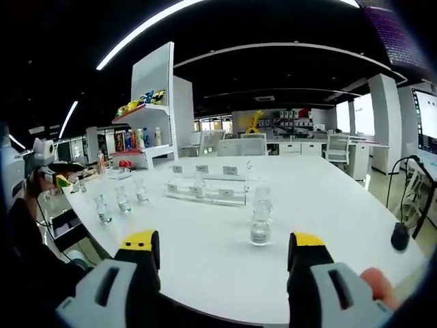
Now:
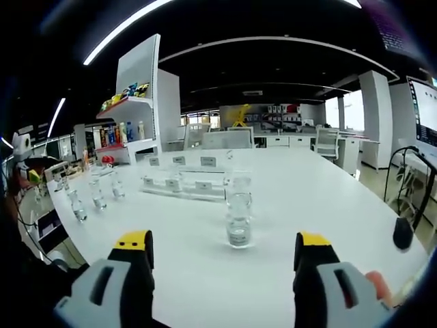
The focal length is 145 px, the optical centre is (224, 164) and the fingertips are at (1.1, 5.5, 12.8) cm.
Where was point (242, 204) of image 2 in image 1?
[264, 209]
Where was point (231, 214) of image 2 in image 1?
[255, 217]
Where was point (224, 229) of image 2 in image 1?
[248, 229]
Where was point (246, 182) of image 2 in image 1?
[266, 191]
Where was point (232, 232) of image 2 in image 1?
[255, 231]
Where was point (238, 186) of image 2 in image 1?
[259, 194]
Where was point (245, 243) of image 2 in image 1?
[265, 241]
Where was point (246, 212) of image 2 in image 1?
[267, 216]
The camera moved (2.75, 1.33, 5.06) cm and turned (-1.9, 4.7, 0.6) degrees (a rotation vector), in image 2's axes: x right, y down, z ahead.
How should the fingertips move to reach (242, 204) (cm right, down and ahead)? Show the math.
In image 1: (264, 209)
Lens distortion: too large to triangulate
Estimated depth ≈ 21.2 cm
Right of the camera ≈ 2.7 cm
Down from the camera ≈ 6.0 cm
From the fingertips = (right, down, depth) - fingertips = (2.7, 6.0, 21.2) - (1.1, 5.5, 12.8) = (1.6, 0.5, 8.4) cm
Between the fingers? no
